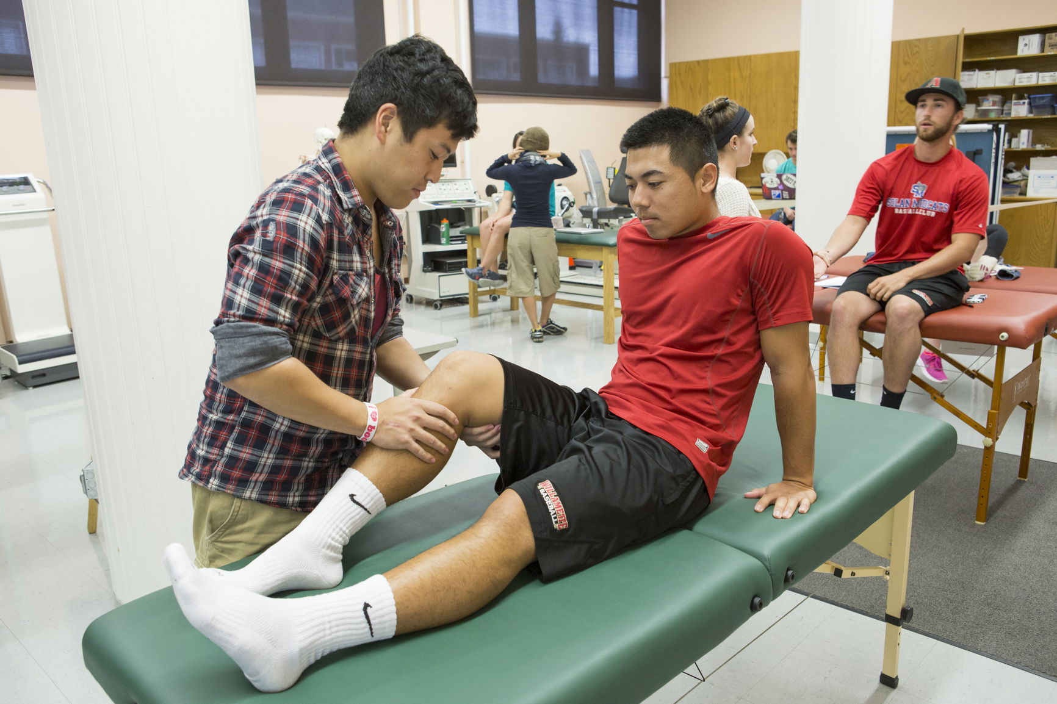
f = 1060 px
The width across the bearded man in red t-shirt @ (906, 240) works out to 0.42 meters.
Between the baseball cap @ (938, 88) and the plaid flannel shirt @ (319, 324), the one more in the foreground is the plaid flannel shirt.
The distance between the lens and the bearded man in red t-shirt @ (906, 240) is 3.54 meters.
